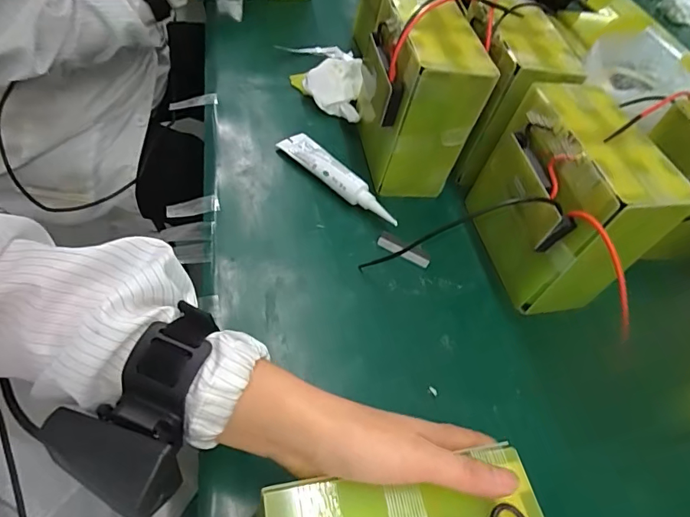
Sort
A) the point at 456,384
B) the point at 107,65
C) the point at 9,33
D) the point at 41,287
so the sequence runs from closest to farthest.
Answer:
the point at 41,287 → the point at 456,384 → the point at 9,33 → the point at 107,65

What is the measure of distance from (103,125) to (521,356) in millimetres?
664

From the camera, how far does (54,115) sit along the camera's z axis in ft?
2.125

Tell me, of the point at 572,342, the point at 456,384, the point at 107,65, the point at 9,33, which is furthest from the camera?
the point at 107,65

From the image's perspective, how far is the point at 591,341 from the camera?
40.6 cm

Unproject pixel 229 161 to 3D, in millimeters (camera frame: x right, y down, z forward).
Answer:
(-120, -101, 470)

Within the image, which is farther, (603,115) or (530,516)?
(603,115)

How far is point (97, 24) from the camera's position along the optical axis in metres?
0.544

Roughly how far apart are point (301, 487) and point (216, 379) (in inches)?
2.71

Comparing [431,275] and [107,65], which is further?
[107,65]

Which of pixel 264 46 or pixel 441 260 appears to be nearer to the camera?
pixel 441 260

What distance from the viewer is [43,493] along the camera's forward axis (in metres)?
0.379

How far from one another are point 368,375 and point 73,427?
20.1 cm

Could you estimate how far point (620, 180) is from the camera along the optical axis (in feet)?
1.056

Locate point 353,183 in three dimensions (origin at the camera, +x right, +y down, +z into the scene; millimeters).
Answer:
(9, -74, 453)

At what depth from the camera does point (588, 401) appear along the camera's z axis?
0.367 metres

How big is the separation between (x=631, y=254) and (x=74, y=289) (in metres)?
0.388

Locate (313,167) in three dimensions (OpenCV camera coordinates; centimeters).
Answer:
(-3.3, -9.5, 47.2)

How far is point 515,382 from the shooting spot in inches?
14.68

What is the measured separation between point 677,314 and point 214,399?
45.7 cm

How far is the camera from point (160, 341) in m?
0.237

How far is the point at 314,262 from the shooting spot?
1.340 ft

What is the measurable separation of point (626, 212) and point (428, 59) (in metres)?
0.192
